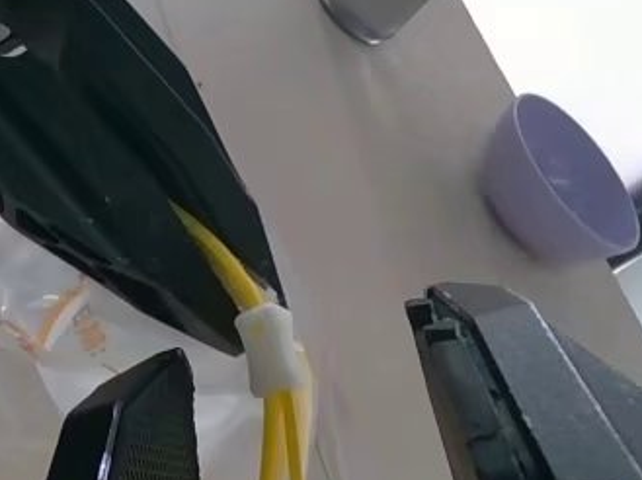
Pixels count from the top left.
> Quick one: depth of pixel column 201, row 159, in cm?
11.5 cm.
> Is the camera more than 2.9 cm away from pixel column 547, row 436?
yes
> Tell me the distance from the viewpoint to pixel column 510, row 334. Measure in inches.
2.9 in from the camera.
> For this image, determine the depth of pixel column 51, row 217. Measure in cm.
It's 10.4 cm away.
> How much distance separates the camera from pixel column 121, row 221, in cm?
Roughly 10.7 cm.
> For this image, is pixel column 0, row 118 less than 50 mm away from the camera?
no
